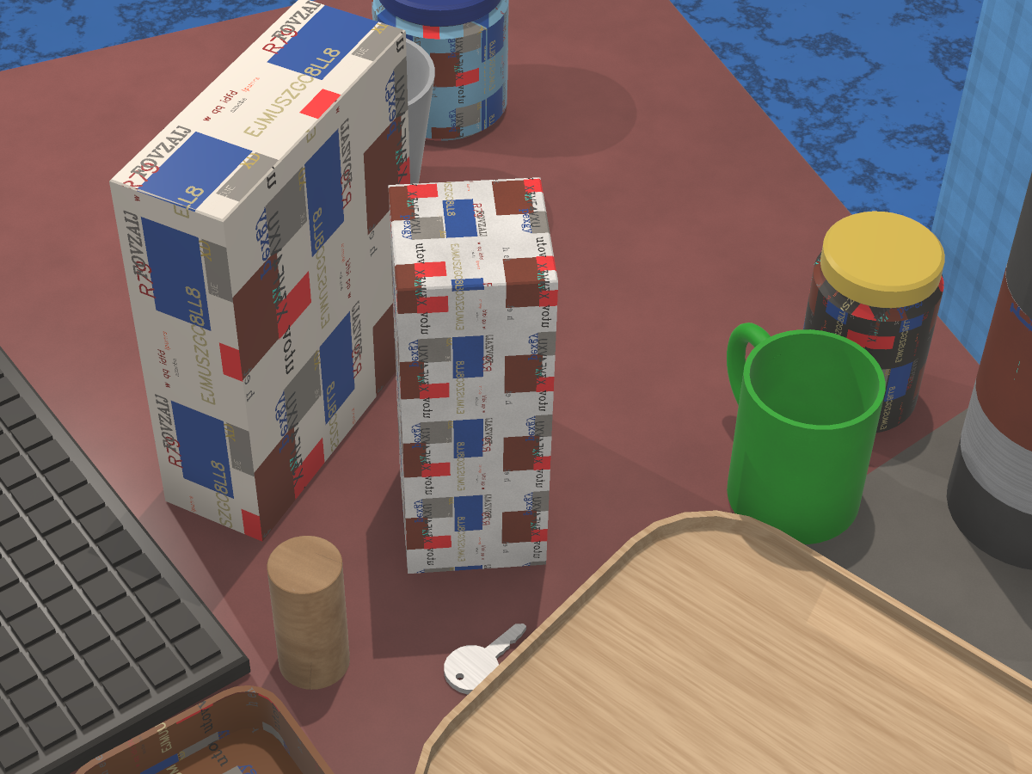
**Question:** What's the depth of the box @ (474, 371) in this frame in mm?
**Answer:** 850

**Question:** What's the depth of the point at (979, 279) in this frame in mm?
**Answer:** 1714

**Question:** What's the depth of the jar @ (881, 298) in this frame in mm?
**Answer:** 947

**Question:** What's the depth of the key @ (478, 660) in this frame in mm?
**Answer:** 907

**Question:** What's the depth of the point at (679, 533) in this frame in mm?
**Answer:** 965

**Question:** What's the depth of the point at (802, 268) in this frame in mm?
**Answer:** 1114

